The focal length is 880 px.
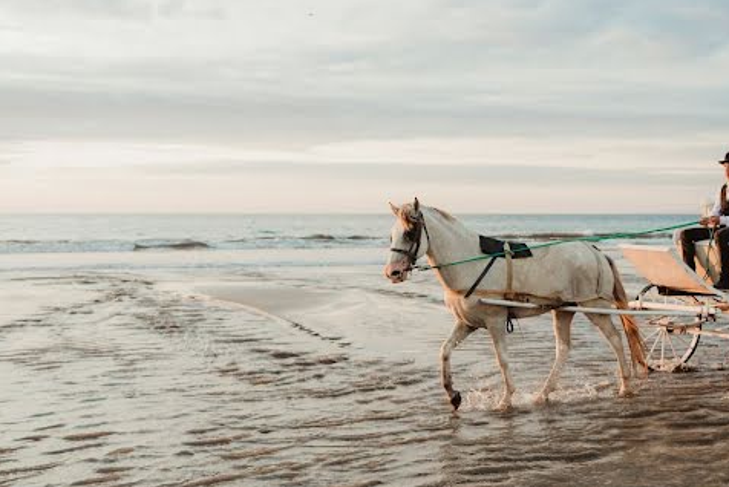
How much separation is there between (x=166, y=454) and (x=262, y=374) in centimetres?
370

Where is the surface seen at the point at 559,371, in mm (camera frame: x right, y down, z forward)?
(2028, 1330, 8979)

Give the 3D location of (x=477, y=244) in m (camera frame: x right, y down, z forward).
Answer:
(1.12, 0.01, 8.65)

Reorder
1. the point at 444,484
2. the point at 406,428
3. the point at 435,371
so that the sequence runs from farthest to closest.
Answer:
the point at 435,371 → the point at 406,428 → the point at 444,484

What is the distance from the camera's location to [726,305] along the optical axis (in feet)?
30.5

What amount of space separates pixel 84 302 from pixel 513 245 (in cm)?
1377

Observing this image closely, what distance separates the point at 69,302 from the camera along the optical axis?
803 inches

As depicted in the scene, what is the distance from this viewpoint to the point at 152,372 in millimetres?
11411

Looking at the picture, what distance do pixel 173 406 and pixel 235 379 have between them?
157 centimetres

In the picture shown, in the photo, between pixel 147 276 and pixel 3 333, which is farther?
pixel 147 276

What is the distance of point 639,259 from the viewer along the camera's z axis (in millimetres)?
9750

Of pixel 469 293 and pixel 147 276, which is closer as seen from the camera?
pixel 469 293

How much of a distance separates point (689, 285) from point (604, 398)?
1.59 m

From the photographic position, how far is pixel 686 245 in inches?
367

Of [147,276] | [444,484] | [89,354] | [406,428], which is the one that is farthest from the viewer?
[147,276]

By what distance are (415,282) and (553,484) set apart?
19.5m

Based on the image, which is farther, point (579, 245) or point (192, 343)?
point (192, 343)

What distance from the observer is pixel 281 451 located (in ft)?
24.4

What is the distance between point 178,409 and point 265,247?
122 ft

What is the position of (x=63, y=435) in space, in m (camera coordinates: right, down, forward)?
(-2.63, 1.69, 8.26)

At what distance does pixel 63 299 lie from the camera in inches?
829

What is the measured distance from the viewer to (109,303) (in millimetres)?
19976

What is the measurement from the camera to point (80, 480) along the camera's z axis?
6876 millimetres
